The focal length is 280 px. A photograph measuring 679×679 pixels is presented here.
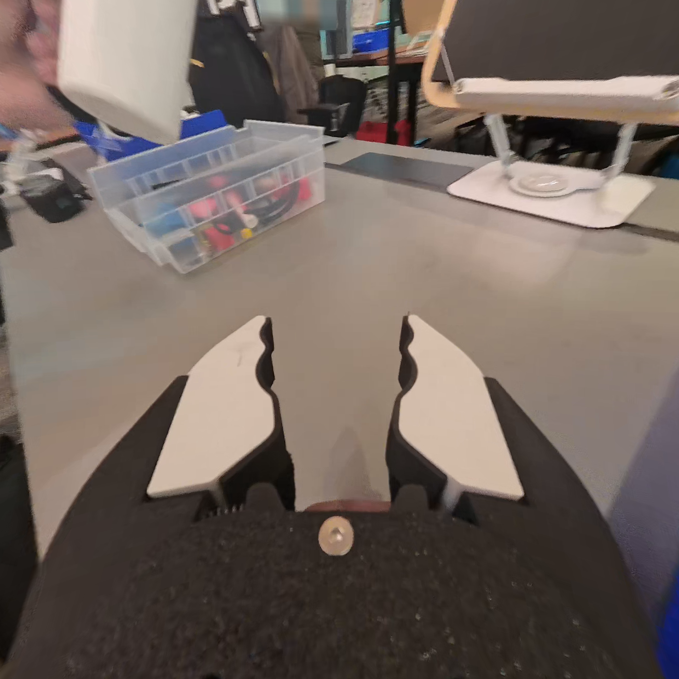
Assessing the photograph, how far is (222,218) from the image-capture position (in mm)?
382

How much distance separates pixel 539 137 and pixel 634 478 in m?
1.834

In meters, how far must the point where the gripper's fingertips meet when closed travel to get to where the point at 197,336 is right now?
0.213

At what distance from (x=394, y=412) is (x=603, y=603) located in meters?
0.048

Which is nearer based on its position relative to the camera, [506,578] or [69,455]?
[506,578]

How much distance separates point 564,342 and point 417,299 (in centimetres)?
12.8

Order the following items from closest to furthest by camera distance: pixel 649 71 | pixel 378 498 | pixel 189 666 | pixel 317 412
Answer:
pixel 189 666
pixel 378 498
pixel 317 412
pixel 649 71

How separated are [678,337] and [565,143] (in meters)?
1.566

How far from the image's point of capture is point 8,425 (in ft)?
3.610

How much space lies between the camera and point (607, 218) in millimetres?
345

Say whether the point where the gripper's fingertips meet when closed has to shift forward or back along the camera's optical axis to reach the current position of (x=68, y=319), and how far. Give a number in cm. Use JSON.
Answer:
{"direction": "forward", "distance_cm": 20.4}

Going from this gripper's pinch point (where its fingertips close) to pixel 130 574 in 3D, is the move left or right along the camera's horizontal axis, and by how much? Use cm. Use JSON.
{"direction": "left", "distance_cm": 3.3}

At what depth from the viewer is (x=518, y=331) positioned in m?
0.249

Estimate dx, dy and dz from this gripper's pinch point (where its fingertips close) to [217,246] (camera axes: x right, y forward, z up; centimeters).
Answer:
(-17.0, 25.5, 12.0)

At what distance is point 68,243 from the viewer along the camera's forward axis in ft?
1.676

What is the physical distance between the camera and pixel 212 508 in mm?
62

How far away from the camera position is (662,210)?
348mm

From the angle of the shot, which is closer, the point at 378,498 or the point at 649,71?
the point at 378,498

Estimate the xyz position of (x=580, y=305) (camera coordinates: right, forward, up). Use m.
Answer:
(0.221, 0.261, 0.032)

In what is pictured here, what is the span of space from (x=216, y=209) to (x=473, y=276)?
0.326 m

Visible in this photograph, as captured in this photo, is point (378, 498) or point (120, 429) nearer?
point (378, 498)

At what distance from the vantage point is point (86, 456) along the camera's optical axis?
21.9 centimetres

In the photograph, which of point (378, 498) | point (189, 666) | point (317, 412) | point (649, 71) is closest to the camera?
point (189, 666)

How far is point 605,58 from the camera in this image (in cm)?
25.7

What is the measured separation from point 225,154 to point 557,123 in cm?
153.6

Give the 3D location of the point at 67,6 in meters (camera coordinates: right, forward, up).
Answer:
(-0.168, 0.176, 0.205)

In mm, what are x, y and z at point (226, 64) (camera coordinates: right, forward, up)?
(-500, 1264, 1219)
